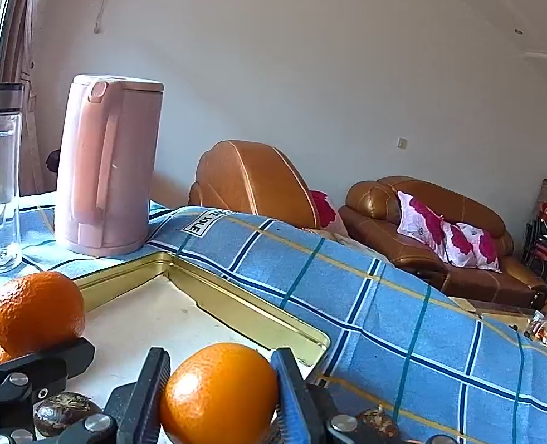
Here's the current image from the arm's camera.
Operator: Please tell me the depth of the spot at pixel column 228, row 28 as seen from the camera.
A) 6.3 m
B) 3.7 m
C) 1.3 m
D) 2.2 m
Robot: D) 2.2 m
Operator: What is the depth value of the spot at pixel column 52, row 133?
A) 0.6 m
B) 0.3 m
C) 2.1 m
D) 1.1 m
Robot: C) 2.1 m
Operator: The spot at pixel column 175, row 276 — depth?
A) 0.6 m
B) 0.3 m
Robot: B) 0.3 m
